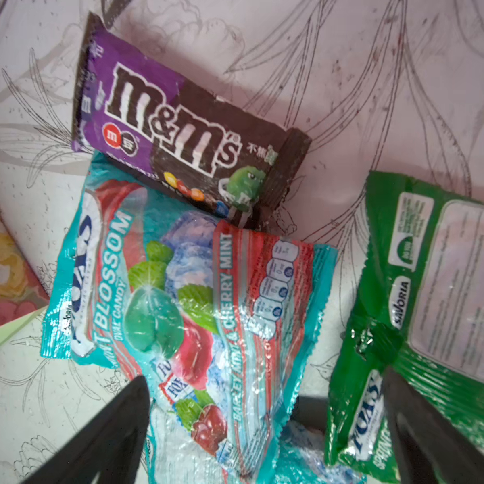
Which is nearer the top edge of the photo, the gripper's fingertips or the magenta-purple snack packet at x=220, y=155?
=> The magenta-purple snack packet at x=220, y=155 is closer to the top edge than the gripper's fingertips.
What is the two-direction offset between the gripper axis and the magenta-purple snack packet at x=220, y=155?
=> Shift 0.02m left and 0.06m up.
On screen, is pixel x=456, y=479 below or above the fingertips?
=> Pixel x=456, y=479 appears below the fingertips in the 2D image.
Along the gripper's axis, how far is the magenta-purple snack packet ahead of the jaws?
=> About 0.07m along the axis.
